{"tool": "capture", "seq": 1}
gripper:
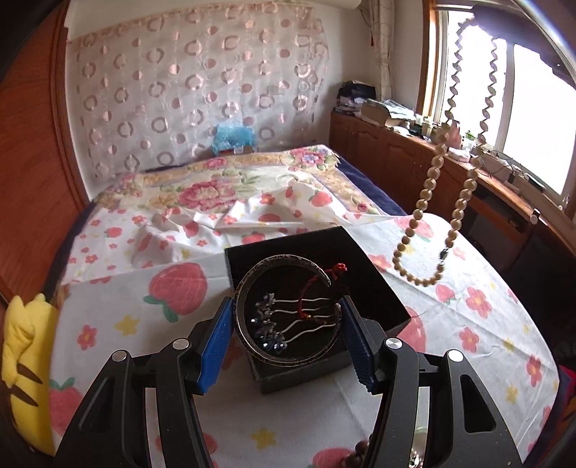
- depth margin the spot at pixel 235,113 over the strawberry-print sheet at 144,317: 146.3 cm.
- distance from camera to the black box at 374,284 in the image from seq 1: 19.4 cm.
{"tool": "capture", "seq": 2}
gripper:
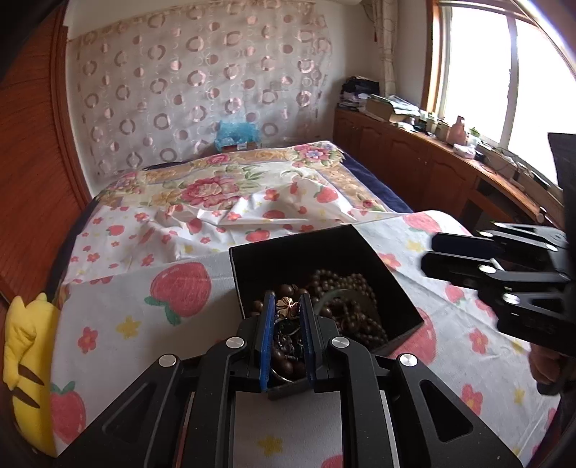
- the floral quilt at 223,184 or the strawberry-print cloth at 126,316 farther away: The floral quilt.
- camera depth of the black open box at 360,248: 21.3 cm.
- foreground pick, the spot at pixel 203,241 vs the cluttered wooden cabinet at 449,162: The spot at pixel 203,241.
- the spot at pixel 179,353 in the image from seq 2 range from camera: 17.1 cm.
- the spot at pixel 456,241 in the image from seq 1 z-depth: 32.5 cm.
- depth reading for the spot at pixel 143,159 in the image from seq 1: 154.7 cm.
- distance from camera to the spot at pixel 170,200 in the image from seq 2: 87.9 cm.
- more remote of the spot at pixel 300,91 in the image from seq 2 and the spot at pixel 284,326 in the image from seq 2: The spot at pixel 300,91 in the image from seq 2.
